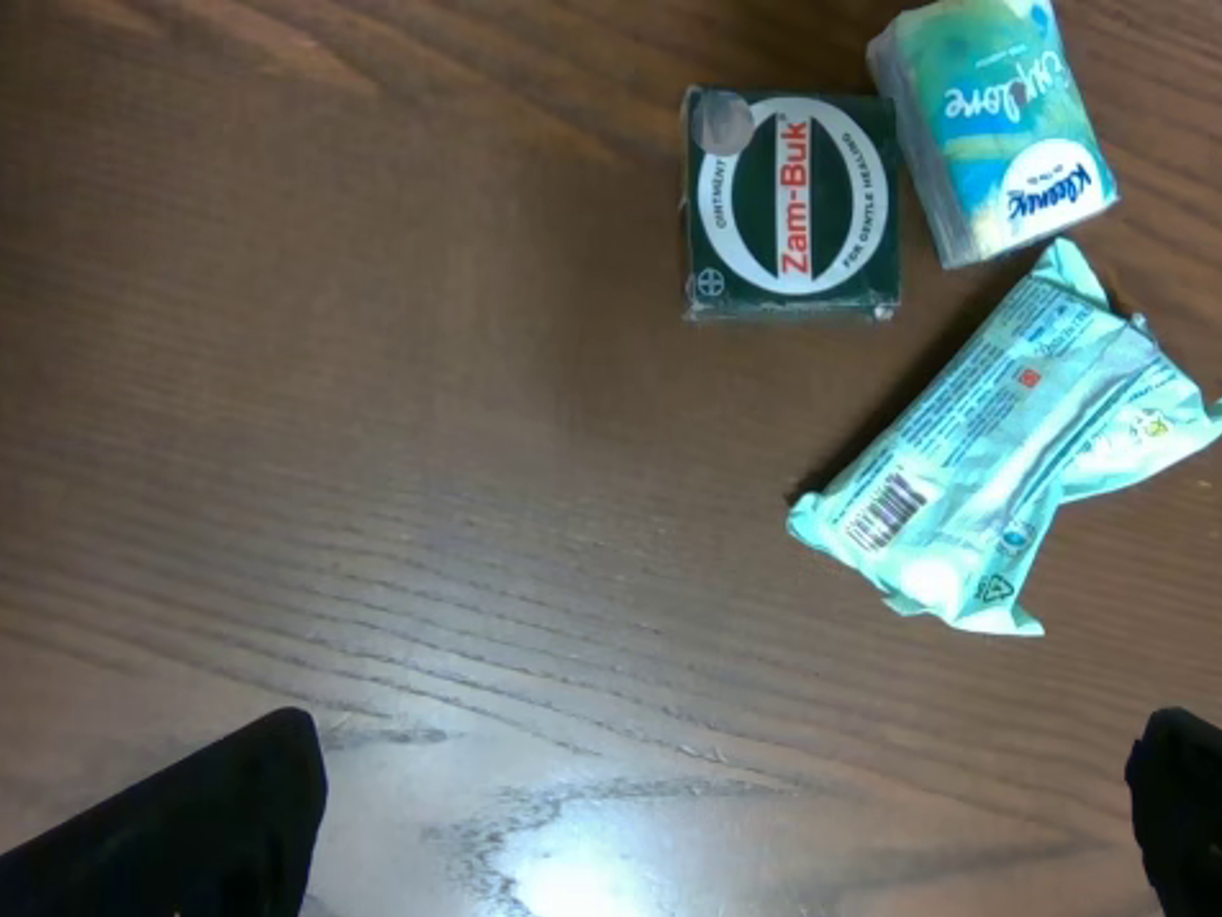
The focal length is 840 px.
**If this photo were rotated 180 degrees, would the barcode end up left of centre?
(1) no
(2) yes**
(2) yes

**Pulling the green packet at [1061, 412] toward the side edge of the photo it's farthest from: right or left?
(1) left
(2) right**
(1) left

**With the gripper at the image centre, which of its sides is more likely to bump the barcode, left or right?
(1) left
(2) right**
(2) right

